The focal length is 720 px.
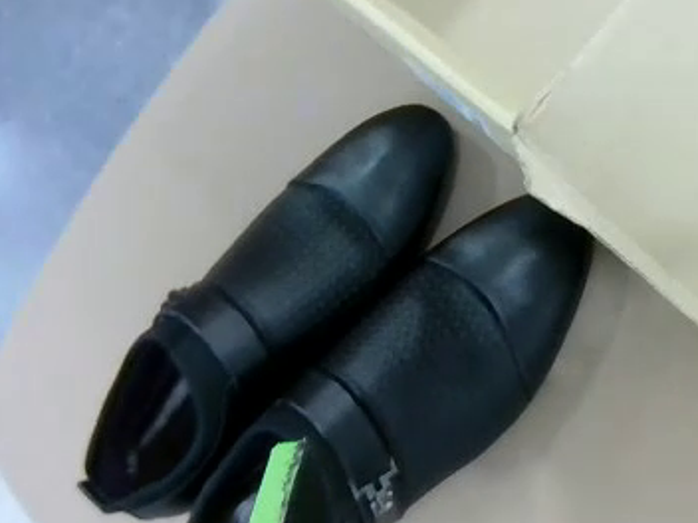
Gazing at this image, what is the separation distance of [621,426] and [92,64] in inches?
68.39

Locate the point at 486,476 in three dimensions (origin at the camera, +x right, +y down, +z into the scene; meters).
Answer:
(0.072, 0.118, 0.377)

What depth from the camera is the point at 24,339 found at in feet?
1.721

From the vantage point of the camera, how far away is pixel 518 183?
37.5 cm

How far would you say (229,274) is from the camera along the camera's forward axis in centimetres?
35.9

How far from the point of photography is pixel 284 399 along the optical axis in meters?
0.321

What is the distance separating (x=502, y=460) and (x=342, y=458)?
10.8 cm

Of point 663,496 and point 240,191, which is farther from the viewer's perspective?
point 240,191

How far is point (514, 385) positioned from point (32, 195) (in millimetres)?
1784

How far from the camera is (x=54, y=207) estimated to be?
1.790m

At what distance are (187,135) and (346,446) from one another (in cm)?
24.7

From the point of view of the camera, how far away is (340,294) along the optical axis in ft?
1.161

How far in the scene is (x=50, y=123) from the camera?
182.1cm

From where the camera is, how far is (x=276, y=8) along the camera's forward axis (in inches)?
17.43

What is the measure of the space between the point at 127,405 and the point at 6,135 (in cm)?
183.1

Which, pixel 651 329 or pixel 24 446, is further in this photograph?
pixel 24 446

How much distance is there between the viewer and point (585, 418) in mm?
357

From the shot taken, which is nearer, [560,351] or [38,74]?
[560,351]

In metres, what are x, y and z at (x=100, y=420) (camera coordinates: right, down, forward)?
(-0.136, 0.087, 0.370)

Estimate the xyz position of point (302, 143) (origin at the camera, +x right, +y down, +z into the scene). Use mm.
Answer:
(-29, -70, 430)

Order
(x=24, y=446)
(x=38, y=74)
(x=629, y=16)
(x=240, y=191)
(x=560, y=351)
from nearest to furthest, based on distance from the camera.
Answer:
(x=629, y=16) < (x=560, y=351) < (x=240, y=191) < (x=24, y=446) < (x=38, y=74)

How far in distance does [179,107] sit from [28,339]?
8.59 inches

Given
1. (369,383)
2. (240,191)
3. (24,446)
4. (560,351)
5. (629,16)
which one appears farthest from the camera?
(24,446)
